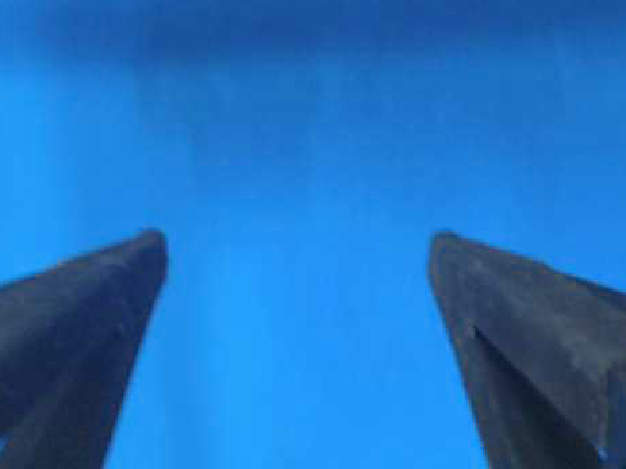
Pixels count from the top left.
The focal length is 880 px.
the spot at pixel x=81, y=376/the spot at pixel x=549, y=92 closer to camera = spot at pixel x=81, y=376
distance from the spot at pixel x=112, y=353 to the spot at pixel x=348, y=265 (inches) = 4.3
measured depth of the spot at pixel x=352, y=395 (inches) = 9.3
range to the spot at pixel x=112, y=353 (inches) = 5.1
measured depth of the spot at pixel x=348, y=265 (inches) = 9.0
the spot at pixel x=352, y=395 distance from the spot at pixel x=549, y=92 (inches) = 3.7
